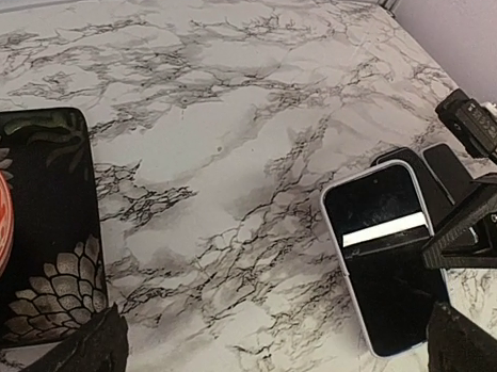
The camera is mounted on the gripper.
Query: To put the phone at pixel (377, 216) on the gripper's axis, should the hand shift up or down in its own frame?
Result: down
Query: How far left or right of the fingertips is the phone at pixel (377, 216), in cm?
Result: right 7.5
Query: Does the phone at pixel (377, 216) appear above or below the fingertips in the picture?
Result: above
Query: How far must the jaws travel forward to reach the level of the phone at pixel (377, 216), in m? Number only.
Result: 0.149
